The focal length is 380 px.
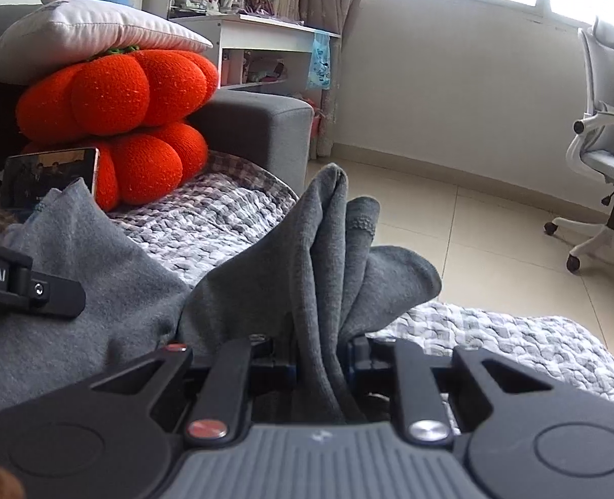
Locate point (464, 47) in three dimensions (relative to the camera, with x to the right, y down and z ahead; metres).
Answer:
(0.828, -1.056, 1.653)

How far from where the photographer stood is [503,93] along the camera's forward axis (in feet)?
5.484

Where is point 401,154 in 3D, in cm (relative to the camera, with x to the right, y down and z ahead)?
(53.7, -53.4, 204.8)

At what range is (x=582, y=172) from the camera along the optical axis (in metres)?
1.205

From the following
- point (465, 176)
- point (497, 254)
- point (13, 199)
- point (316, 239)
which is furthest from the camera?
point (465, 176)

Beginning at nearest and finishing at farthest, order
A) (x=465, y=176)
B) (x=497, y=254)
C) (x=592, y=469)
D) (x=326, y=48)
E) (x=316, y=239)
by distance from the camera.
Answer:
(x=592, y=469) → (x=316, y=239) → (x=497, y=254) → (x=326, y=48) → (x=465, y=176)

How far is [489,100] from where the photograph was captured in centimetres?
172.4

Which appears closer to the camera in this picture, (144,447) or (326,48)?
(144,447)

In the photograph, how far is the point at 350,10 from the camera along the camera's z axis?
176.5cm

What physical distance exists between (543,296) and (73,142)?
136.4 cm

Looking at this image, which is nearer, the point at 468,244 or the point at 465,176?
the point at 468,244

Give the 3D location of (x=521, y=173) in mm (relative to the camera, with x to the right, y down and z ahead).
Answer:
(1182, -409, 1805)

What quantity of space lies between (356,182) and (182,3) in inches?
46.26

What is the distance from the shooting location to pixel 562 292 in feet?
3.692

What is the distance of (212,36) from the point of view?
1.066 metres

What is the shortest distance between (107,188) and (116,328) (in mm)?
401

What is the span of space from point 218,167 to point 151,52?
26.5 cm

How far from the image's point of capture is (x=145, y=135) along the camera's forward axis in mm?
554

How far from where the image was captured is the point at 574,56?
1.405 metres

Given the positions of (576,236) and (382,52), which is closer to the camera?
(576,236)

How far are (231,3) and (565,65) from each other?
5.639 ft

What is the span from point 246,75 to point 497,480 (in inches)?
75.21

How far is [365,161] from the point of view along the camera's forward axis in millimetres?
2132
